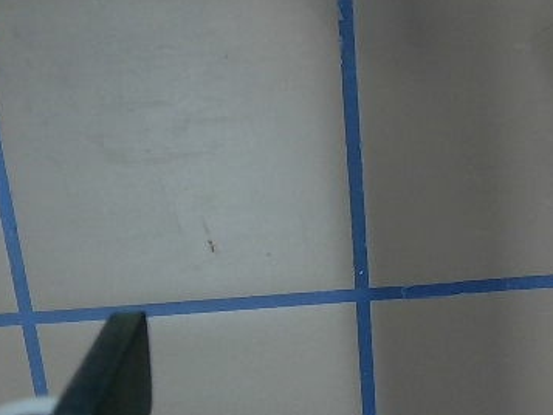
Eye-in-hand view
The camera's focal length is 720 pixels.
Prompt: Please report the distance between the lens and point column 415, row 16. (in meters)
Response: around 0.448 m

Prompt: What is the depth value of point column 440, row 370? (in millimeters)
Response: around 499 mm

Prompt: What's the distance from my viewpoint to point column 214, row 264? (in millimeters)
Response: around 491 mm

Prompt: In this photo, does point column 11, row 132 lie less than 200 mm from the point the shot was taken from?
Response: nope

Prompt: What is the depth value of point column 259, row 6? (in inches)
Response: around 17.8 in

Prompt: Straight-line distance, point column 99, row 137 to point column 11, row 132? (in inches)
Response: around 2.3 in

